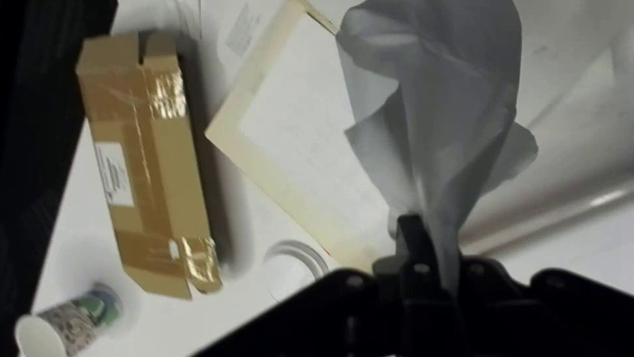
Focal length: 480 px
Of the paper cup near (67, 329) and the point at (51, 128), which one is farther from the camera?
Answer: the point at (51, 128)
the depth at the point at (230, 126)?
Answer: 506 millimeters
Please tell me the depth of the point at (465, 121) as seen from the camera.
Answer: 149 millimeters
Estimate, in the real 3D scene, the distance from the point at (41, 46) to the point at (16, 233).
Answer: 777 millimeters
